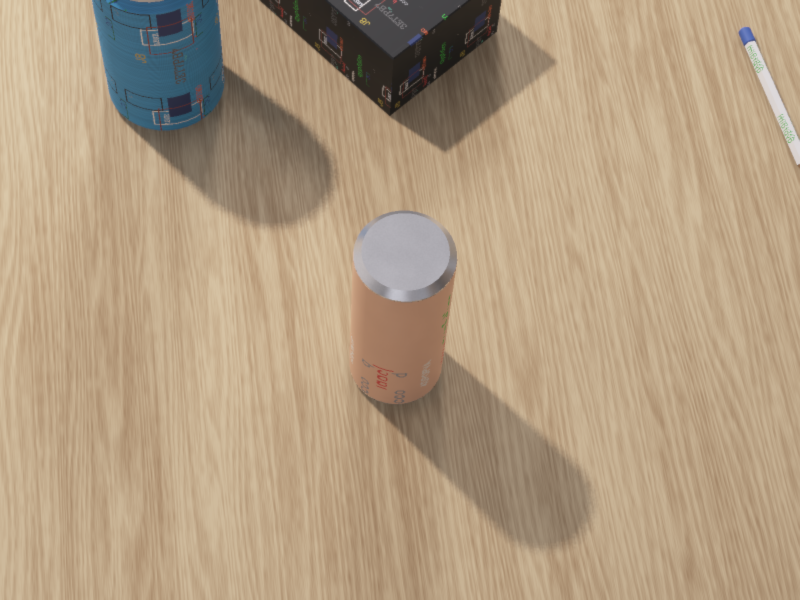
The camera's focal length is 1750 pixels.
| real distance point (663, 235) to the can at pixel (400, 305) | 237 millimeters |
| viewer distance to the can at pixel (400, 305) | 879 millimeters |
| point (430, 244) camera distance | 887 millimeters |
| point (222, 5) depth (from camera) | 1116 millimeters |
